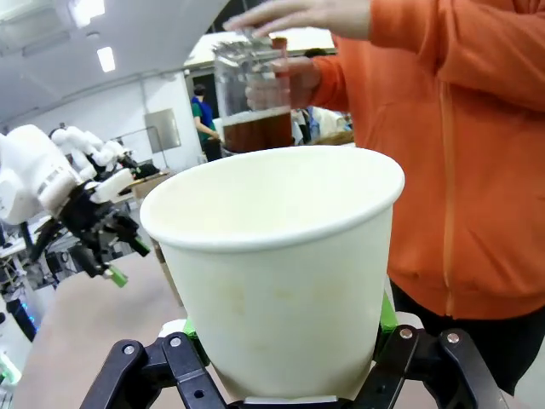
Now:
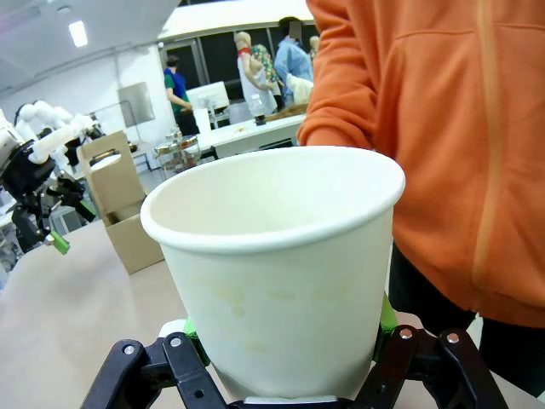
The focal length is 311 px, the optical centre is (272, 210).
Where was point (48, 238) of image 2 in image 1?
[107, 272]
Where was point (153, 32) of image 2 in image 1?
[180, 59]
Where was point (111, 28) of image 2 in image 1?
[138, 55]
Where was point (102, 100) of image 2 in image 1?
[129, 125]
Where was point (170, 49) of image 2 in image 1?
[196, 77]
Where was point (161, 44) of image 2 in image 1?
[187, 71]
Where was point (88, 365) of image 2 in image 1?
hidden
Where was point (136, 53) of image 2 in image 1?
[162, 79]
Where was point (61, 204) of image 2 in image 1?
[117, 240]
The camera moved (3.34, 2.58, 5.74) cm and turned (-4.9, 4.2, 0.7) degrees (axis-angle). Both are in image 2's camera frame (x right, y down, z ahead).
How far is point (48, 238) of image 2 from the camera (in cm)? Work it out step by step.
Same point in image 1: (107, 272)
Lens distortion: too large to triangulate
Depth: about 37.0 cm
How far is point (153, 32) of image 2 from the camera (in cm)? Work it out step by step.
Same point in image 1: (180, 59)
Lens distortion: too large to triangulate
Depth: about 474.0 cm
